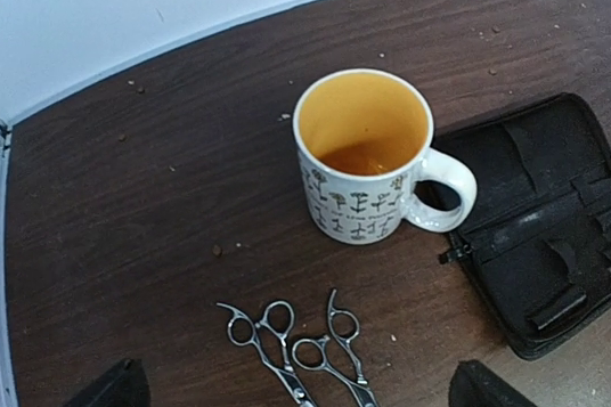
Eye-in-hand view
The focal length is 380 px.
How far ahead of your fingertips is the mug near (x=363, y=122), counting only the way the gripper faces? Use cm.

22.5cm.

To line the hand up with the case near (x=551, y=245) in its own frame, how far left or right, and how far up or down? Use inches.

Right 8.8in, then down 3.1in.

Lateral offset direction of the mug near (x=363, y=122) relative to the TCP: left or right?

Right.

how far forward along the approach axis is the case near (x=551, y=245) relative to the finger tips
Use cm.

17.9cm.

